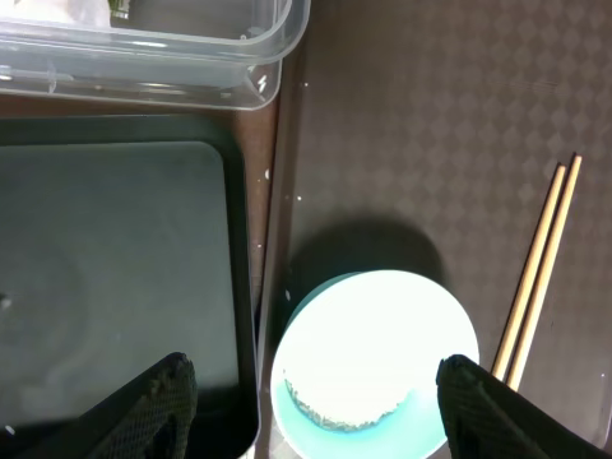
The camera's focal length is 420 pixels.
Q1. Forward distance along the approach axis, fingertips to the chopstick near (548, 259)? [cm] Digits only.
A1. 18.6

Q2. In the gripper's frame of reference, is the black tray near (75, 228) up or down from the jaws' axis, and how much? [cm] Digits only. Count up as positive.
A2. -2.7

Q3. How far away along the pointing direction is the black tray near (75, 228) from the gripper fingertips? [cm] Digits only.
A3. 13.3

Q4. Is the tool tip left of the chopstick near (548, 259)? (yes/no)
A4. Yes

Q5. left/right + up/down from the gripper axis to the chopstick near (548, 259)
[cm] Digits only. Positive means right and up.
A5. (16.7, -7.7)

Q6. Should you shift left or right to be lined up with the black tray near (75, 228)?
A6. left

